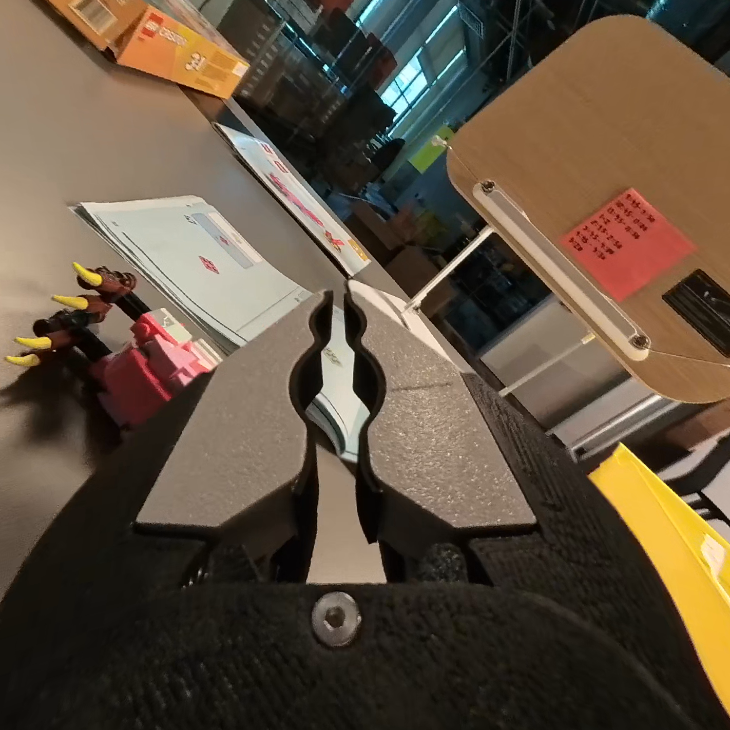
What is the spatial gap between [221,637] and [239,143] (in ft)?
1.706

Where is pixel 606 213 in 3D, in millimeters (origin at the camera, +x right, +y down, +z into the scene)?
(221, -143, 387)

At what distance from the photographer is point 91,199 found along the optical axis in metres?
0.214

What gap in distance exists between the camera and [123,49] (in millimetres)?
341

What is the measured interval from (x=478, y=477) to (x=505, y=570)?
1.6cm

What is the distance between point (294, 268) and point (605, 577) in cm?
34.1

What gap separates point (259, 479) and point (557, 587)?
0.047 metres

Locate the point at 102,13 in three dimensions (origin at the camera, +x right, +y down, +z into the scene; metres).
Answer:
(-0.228, -0.306, 0.319)

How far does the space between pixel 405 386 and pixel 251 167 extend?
43.8cm

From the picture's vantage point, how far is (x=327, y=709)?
0.046 metres

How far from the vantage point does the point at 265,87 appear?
350.2 cm

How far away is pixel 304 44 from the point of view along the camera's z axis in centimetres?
340.6

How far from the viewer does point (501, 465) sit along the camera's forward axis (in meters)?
0.077

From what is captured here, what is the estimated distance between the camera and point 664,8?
306.0 centimetres

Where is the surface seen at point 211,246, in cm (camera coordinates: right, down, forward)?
(-10.9, -8.5, 27.8)

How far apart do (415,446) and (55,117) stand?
308 mm

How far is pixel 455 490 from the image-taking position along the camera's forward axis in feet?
0.239

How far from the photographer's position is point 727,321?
366mm
